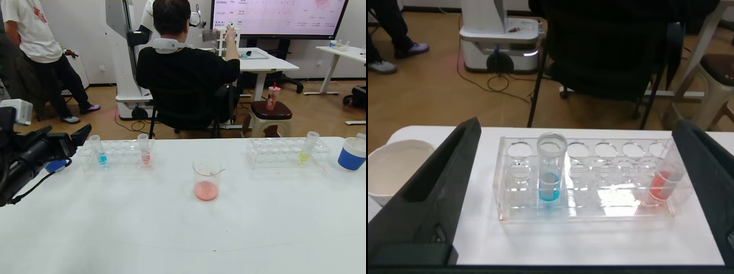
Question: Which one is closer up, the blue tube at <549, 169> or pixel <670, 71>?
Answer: The blue tube at <549, 169>.

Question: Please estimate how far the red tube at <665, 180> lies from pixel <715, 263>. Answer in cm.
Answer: 11.5cm.

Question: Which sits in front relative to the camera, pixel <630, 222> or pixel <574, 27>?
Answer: Pixel <630, 222>.

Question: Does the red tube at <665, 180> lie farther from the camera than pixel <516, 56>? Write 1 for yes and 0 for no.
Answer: 0

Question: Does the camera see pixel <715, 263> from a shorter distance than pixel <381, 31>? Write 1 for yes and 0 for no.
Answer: 1

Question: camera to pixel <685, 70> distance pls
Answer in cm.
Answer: 163.6cm.

